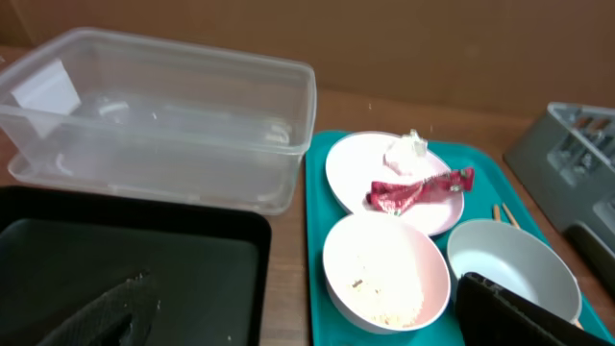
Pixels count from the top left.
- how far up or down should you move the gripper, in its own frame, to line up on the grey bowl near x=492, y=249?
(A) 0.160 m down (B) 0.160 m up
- A
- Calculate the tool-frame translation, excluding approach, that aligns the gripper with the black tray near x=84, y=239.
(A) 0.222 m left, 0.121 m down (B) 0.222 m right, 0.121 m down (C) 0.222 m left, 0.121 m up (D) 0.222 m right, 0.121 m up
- A
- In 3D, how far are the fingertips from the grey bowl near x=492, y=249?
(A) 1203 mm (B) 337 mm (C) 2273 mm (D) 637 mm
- B
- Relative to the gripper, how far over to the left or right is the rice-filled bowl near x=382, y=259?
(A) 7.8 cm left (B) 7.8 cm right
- B
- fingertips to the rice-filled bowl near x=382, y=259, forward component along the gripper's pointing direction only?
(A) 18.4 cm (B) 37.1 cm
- A
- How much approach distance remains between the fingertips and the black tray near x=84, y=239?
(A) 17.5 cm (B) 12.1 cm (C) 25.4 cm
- A
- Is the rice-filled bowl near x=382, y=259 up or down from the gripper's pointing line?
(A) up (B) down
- B
